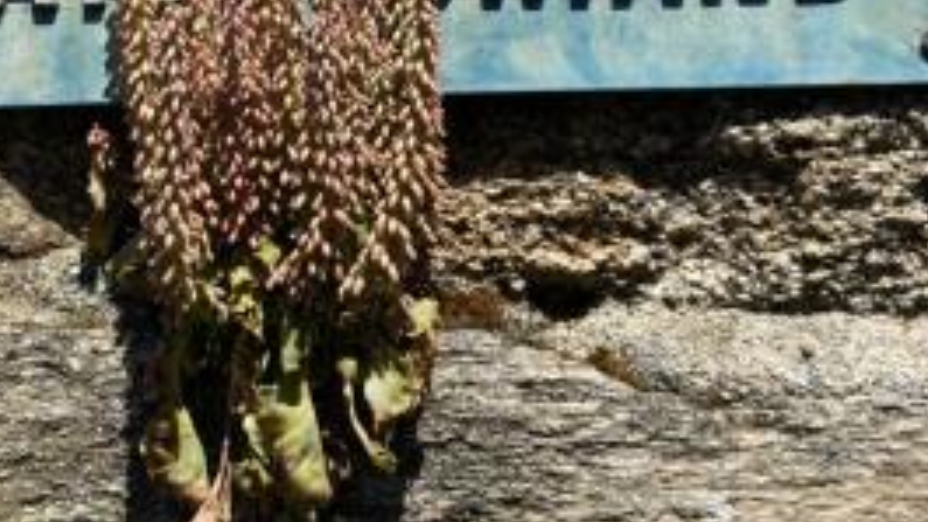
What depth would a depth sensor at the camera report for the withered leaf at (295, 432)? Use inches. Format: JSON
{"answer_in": 40.7}
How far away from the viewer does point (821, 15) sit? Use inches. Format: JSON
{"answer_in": 44.3}
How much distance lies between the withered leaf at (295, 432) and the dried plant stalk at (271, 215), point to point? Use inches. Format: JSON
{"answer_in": 3.1}
